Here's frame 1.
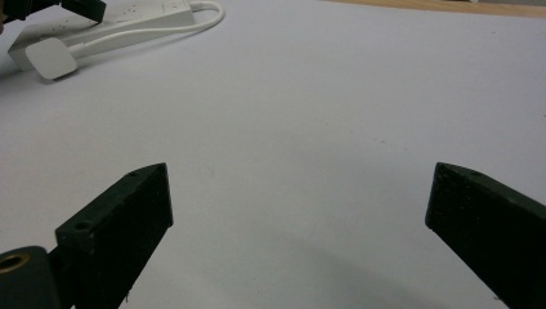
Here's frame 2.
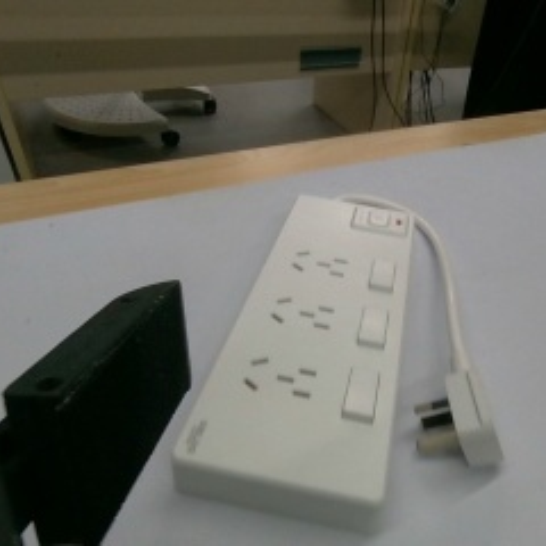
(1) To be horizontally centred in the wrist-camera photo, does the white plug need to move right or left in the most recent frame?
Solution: left
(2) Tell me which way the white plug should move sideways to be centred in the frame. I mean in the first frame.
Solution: right
